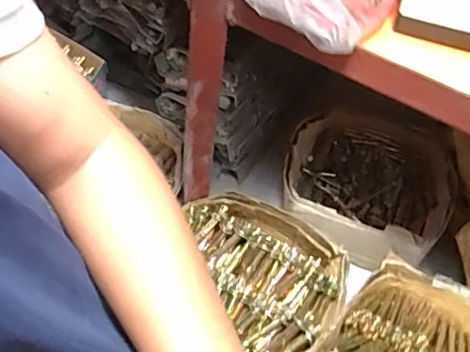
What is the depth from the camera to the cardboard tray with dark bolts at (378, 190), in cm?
65.6
